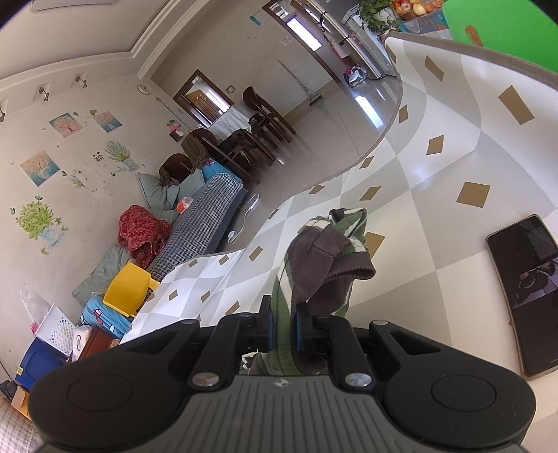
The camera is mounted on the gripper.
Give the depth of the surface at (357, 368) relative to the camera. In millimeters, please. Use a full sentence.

The surface at (357, 368) sits 61 millimeters from the camera.

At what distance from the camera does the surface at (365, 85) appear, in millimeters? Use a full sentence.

The distance from the camera to the surface at (365, 85) is 2575 millimeters.

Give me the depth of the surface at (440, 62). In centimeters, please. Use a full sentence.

The camera sees the surface at (440, 62) at a depth of 27.2 centimeters.

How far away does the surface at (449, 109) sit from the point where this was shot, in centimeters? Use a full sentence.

Measured from the camera, the surface at (449, 109) is 35.6 centimeters away.

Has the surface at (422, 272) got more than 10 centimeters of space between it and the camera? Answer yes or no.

Yes.

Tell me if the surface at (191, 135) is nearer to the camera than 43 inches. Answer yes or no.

No.

